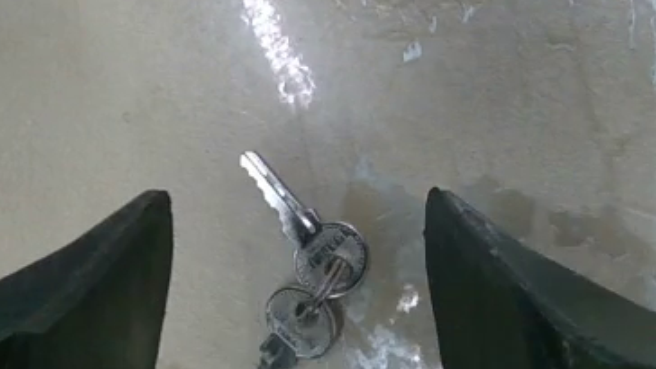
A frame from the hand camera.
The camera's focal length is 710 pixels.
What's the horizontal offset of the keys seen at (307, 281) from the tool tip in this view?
Right: 0.1 in.
